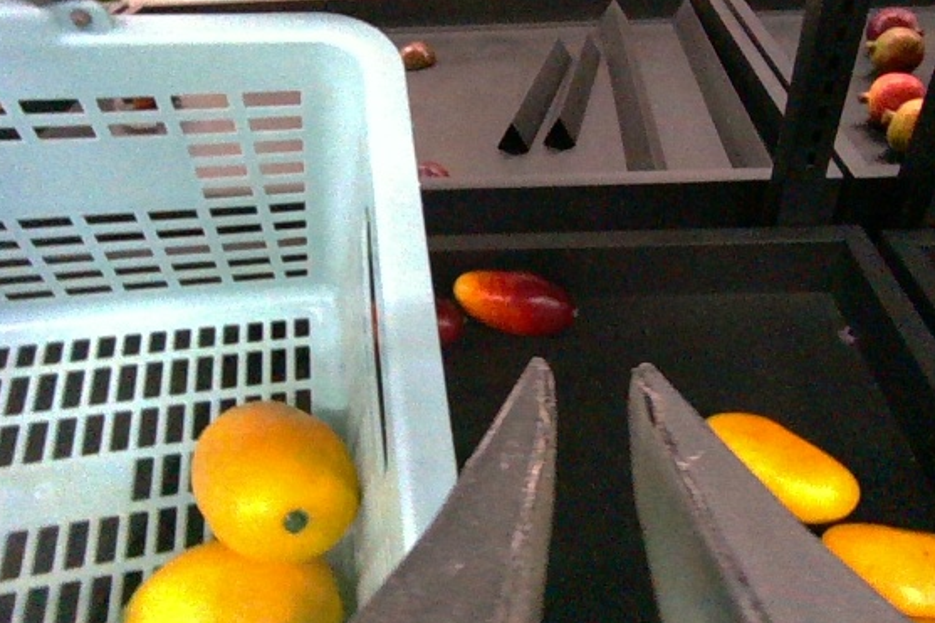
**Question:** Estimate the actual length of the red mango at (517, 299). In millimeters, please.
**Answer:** 121

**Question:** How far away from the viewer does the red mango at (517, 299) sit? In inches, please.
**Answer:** 26.1

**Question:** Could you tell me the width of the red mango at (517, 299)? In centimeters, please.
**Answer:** 6.4

